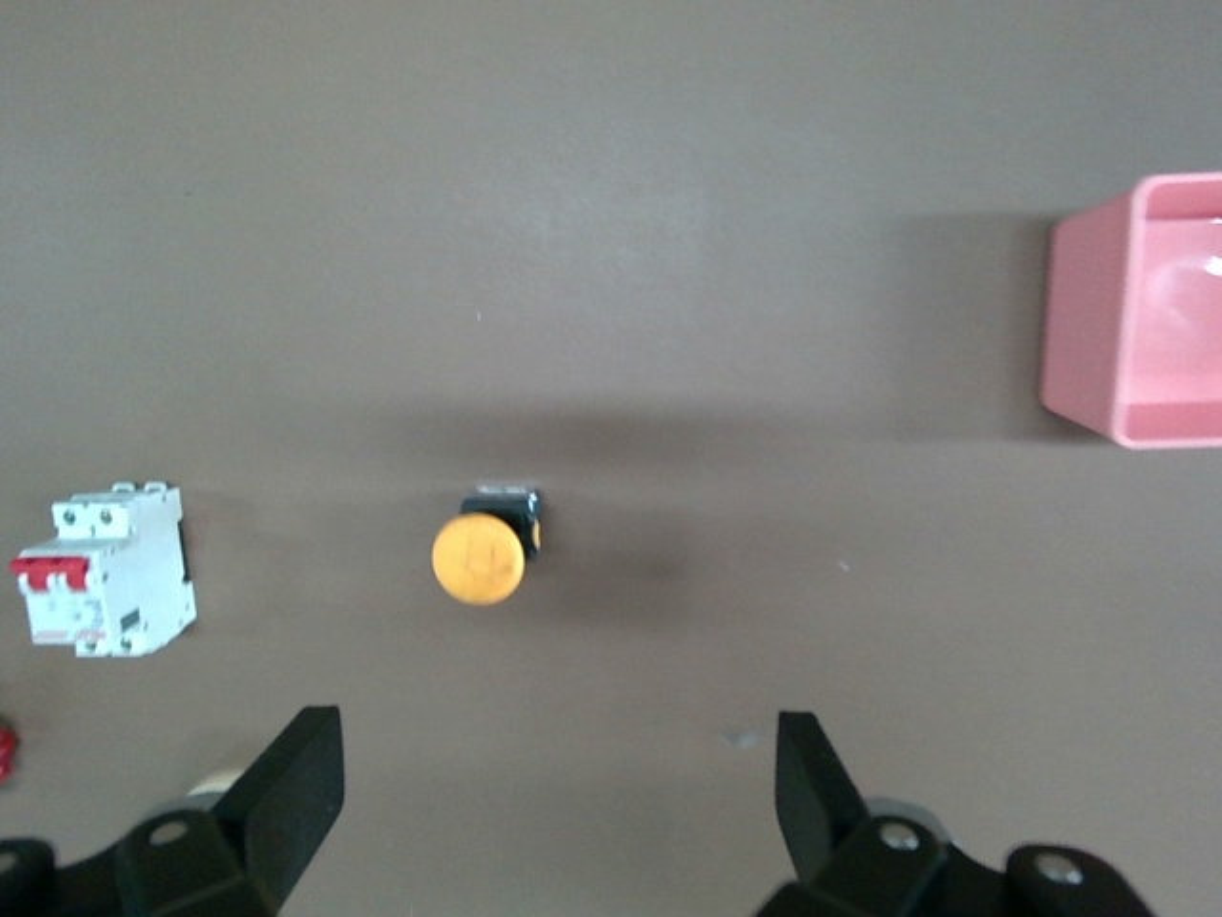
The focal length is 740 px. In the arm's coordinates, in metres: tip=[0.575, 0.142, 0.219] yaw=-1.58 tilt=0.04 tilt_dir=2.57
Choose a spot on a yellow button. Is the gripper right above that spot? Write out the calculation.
Yellow button: pixel (478, 549)
Spot straight below the gripper: (600, 509)
Error right in the picture ≈ -0.050 m
Error up in the picture ≈ 0.000 m
Picture right, in the arm's axes = (cos(yaw), sin(yaw)) = (cos(-1.58), sin(-1.58)) = (-0.009, -1.000)
Picture up, in the arm's axes = (-sin(yaw), cos(yaw)) = (1.000, -0.009)
Move = error right * picture right + error up * picture up = -0.050 * (-0.009, -1.000) + 0.000 * (1.000, -0.009) = (0.000, 0.050) m
New position = tip + move = (0.575, 0.142) + (0.000, 0.050) = (0.575, 0.192) m
Length of the move = sqrt(0.000^2 + 0.050^2) = 0.050 m
Lined up (within 0.02 m)? 0.050 >= 0.02, so no
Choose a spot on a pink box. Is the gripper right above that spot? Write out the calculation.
Pink box: pixel (1135, 276)
Spot straight below the gripper: (600, 509)
Error right in the picture ≈ 0.219 m
Error up in the picture ≈ 0.111 m
Picture right, in the arm's axes = (cos(yaw), sin(yaw)) = (cos(-1.58), sin(-1.58)) = (-0.009, -1.000)
Picture up, in the arm's axes = (-sin(yaw), cos(yaw)) = (1.000, -0.009)
Move = error right * picture right + error up * picture up = 0.219 * (-0.009, -1.000) + 0.111 * (1.000, -0.009) = (0.109, -0.220) m
New position = tip + move = (0.575, 0.142) + (0.109, -0.220) = (0.684, -0.078) m
Length of the move = sqrt(0.109^2 + (-0.220)^2) = 0.246 m
Lined up (within 0.02 m)? 0.246 >= 0.02, so no
